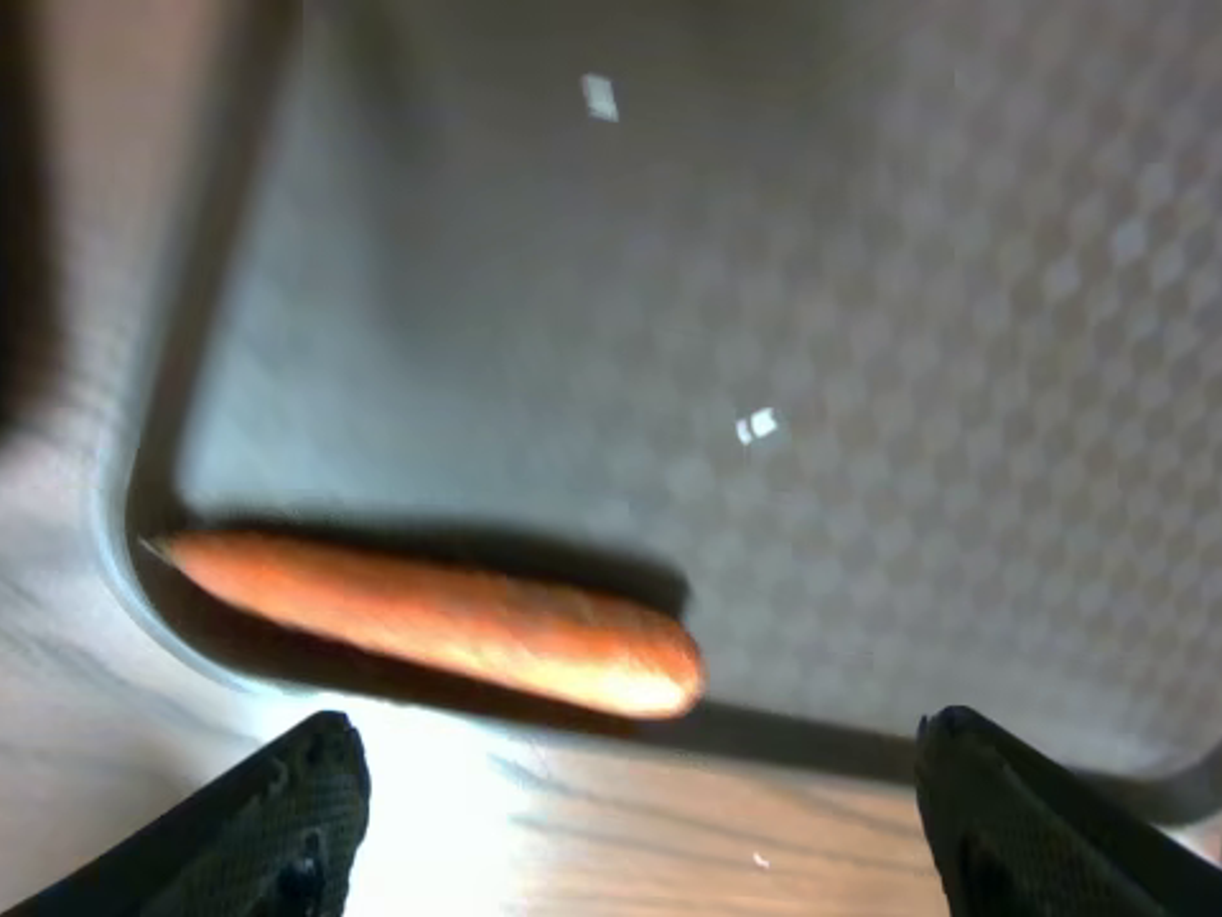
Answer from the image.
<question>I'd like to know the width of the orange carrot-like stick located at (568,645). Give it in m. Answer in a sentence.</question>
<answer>To grasp the orange carrot-like stick located at (568,645), the gripper must open about 0.024 metres.</answer>
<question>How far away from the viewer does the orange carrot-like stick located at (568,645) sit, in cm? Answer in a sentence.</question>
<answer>In this image, the depth of the orange carrot-like stick located at (568,645) is roughly 20.5 centimetres.</answer>
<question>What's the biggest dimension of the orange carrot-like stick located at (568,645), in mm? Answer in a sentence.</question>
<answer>End to end, the orange carrot-like stick located at (568,645) spans about 134 millimetres.</answer>
